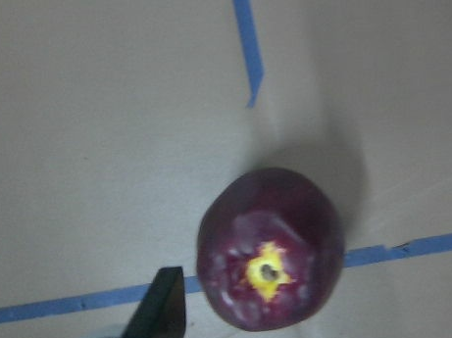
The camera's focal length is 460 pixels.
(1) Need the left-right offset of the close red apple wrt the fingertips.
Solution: Left: 1.9 cm
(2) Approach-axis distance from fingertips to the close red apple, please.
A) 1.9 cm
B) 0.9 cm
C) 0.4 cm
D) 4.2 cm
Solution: D
